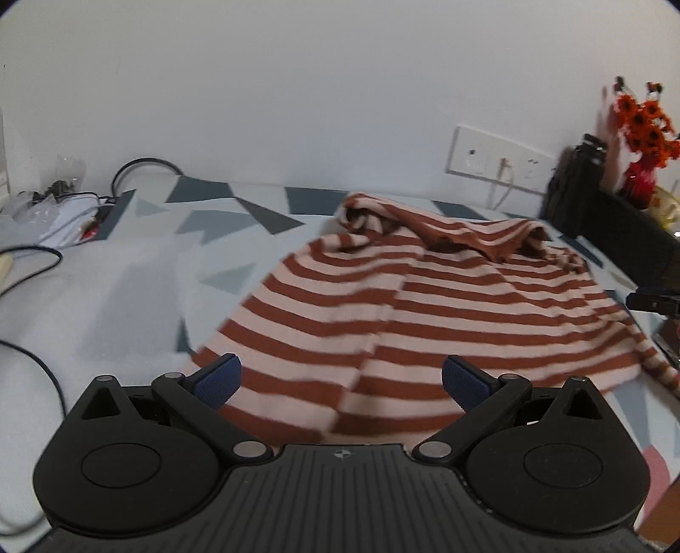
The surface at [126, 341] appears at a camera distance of 202 millimeters.
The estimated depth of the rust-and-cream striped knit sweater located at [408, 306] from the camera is 286 millimeters.
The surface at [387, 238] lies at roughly 341 millimeters from the camera.
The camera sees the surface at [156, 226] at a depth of 354 millimeters.
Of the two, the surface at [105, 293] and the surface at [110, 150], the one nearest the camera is the surface at [105, 293].
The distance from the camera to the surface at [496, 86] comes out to 469 millimeters.
